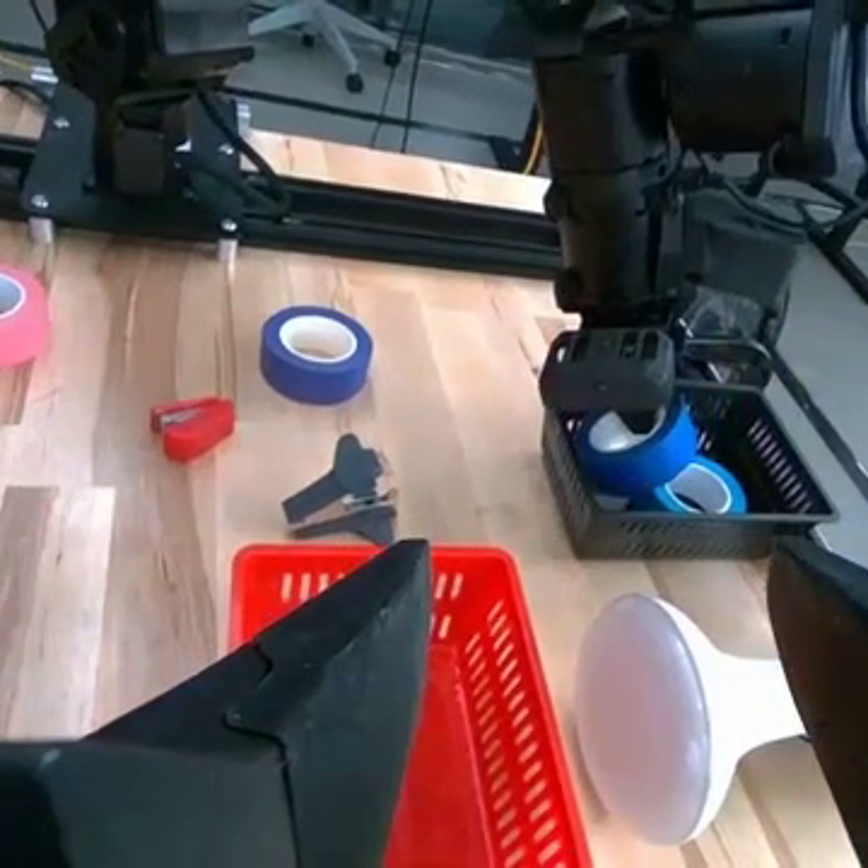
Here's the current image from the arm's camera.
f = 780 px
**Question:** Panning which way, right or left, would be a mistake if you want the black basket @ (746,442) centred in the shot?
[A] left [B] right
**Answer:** A

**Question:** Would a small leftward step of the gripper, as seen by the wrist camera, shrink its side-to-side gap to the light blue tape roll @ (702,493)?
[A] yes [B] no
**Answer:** B

